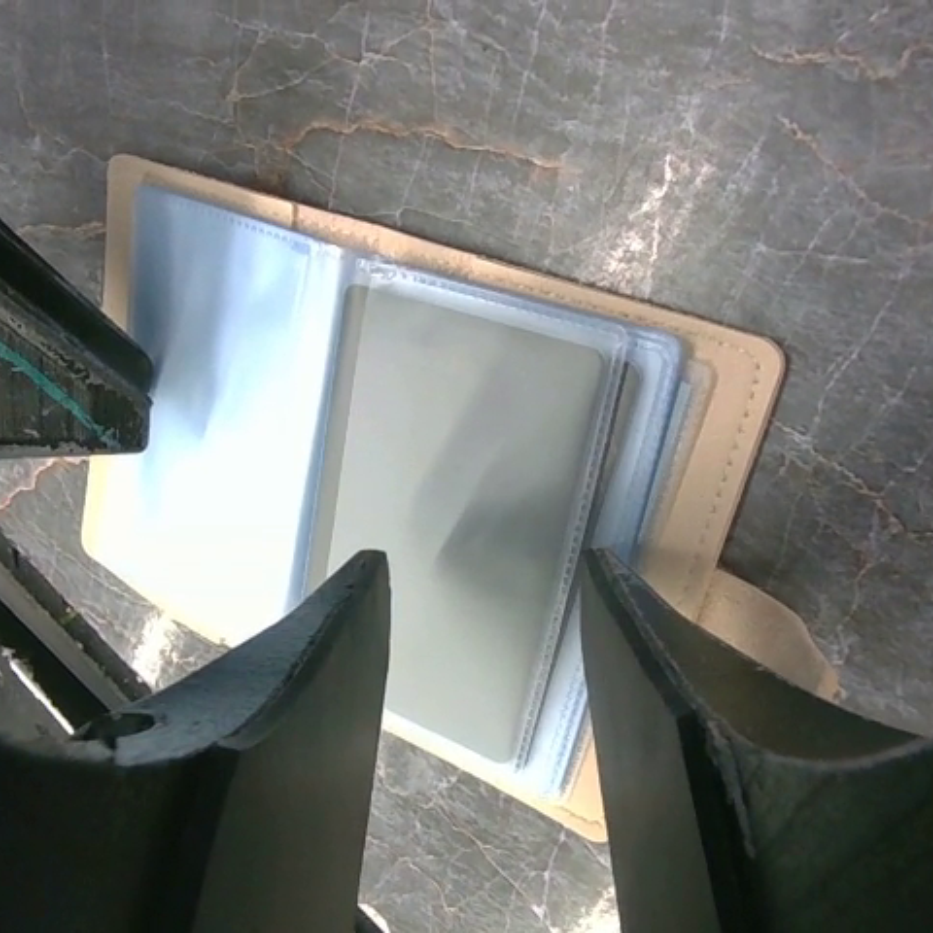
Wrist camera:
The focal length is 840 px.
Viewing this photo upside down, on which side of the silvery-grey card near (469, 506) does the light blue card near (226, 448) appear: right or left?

right

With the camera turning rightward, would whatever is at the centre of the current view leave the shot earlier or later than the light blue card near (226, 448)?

later

